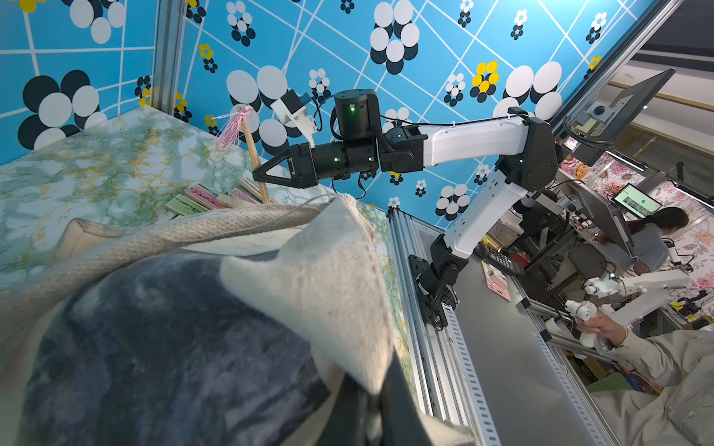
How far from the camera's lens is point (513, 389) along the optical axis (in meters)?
0.566

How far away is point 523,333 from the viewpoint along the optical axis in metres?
0.754

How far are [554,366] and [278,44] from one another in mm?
1098

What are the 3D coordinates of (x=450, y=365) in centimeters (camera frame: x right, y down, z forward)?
(17.4, 30.6, 52.6)

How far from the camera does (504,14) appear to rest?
0.602m

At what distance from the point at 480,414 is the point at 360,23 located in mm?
825

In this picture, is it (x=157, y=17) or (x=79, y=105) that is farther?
(x=157, y=17)

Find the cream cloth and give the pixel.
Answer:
[331, 294]

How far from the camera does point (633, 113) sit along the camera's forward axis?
1.936ft

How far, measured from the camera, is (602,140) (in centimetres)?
60.3

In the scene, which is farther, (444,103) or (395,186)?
(395,186)

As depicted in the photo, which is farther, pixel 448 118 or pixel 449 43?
pixel 448 118

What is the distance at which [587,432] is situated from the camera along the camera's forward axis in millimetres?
589

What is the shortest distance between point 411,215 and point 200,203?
25.40 inches

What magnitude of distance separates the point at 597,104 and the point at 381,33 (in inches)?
24.06

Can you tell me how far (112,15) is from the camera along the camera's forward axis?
45.1 centimetres

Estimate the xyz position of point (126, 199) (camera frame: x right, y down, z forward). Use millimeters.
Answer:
(-416, -16, 428)

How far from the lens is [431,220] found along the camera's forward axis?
92.7cm
